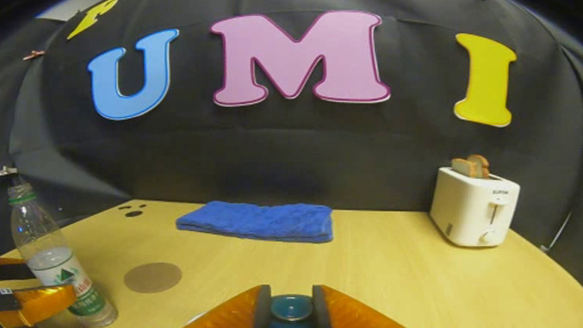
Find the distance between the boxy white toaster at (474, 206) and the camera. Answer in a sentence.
Relative to the camera, the boxy white toaster at (474, 206) sits at a depth of 0.306 metres.
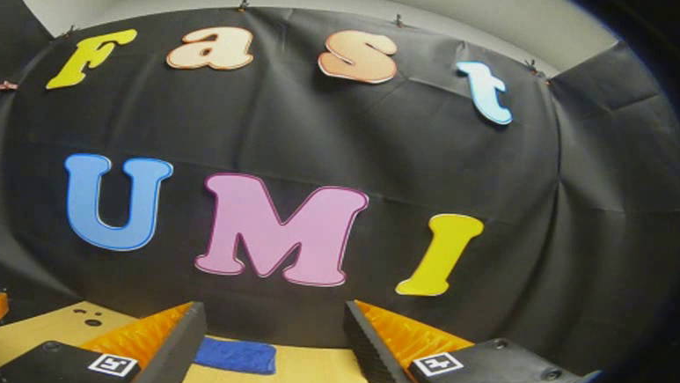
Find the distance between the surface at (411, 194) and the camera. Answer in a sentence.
Relative to the camera, the surface at (411, 194) sits at a depth of 0.626 metres.
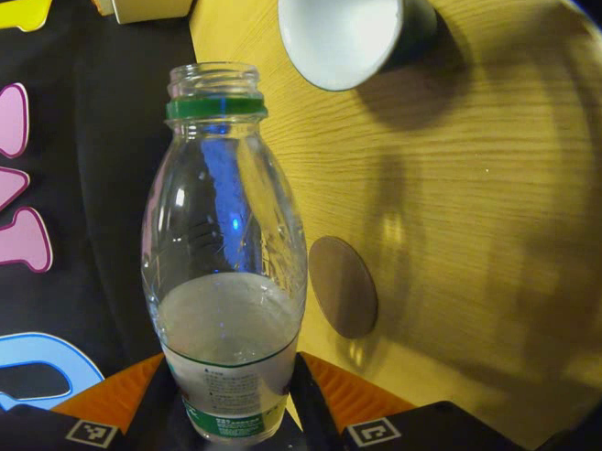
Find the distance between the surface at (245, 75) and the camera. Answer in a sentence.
Relative to the camera, the surface at (245, 75) sits at a depth of 0.084 metres.
